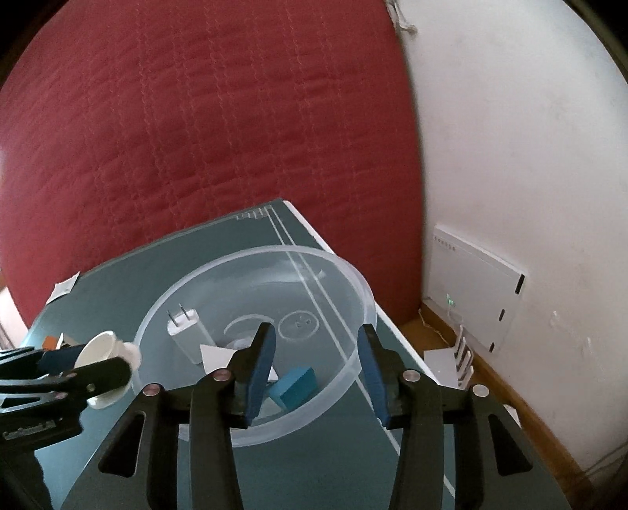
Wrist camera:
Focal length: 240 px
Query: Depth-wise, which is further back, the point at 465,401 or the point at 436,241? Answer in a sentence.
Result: Of the point at 465,401 and the point at 436,241, the more remote from the camera is the point at 436,241.
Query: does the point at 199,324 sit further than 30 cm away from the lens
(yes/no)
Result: No
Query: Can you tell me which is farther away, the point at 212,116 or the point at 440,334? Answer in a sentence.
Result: Comparing the point at 212,116 with the point at 440,334, the object at greater depth is the point at 440,334.
